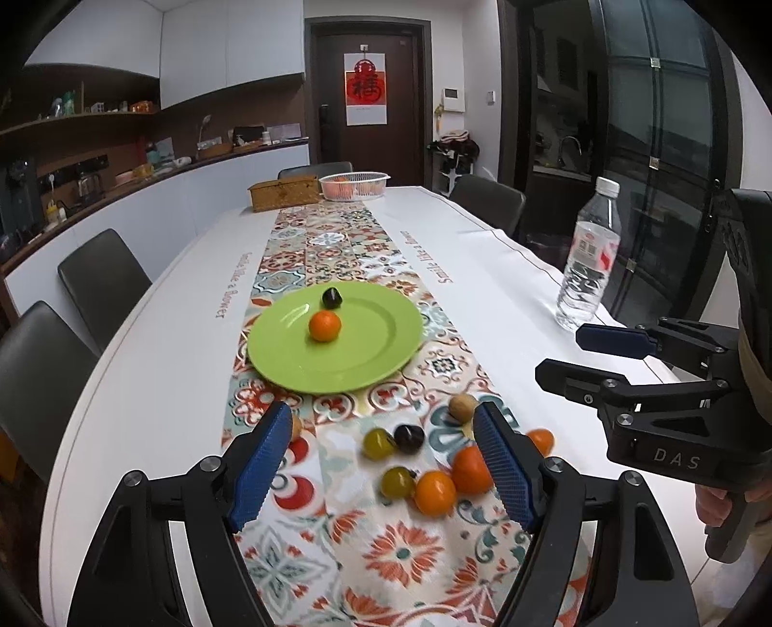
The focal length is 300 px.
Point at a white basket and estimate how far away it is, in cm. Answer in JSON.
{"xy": [353, 186], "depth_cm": 94.4}
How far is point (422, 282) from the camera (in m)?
0.49
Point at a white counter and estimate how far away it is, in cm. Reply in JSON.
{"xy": [159, 367], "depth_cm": 33.1}
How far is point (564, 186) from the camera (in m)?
1.82
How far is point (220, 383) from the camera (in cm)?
31.1
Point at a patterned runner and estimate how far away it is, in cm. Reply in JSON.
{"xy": [338, 251], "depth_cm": 60.5}
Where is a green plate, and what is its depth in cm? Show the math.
Position in the image: (367, 347)
Opposite edges: (247, 346), (423, 328)
Apparent span = sqrt((423 - 247)^2 + (346 - 328)^2) = 177 px
True span: about 21.4 cm
Distance = focal length * true span / apparent span = 300 * 21.4 / 177 = 36.3 cm
